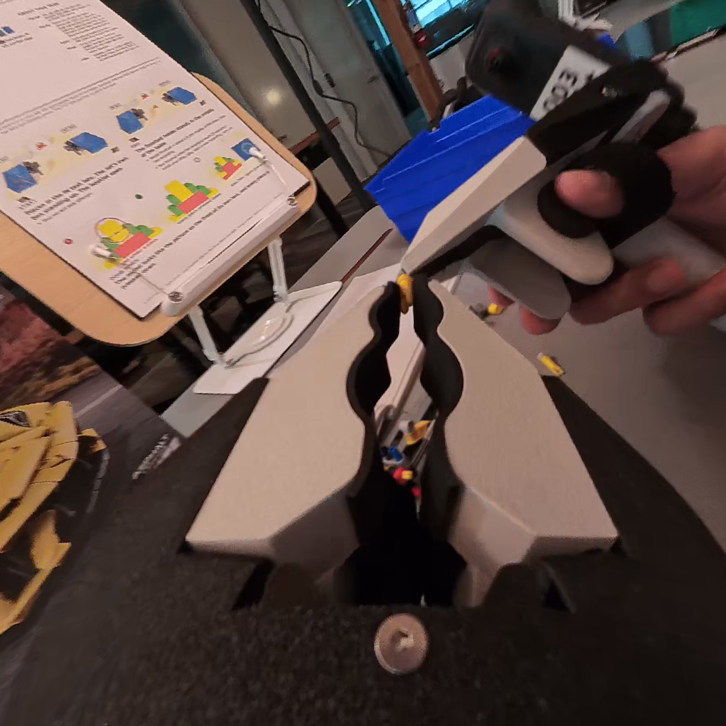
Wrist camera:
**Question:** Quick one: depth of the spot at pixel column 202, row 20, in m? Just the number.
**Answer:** 4.061

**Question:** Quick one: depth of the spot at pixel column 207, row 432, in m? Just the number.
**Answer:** 0.087

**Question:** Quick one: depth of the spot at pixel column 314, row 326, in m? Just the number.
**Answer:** 0.584

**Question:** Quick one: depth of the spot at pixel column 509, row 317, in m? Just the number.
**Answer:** 0.348

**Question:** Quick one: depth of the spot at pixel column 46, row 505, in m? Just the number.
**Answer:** 0.381

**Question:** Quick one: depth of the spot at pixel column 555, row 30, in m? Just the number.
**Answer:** 0.196

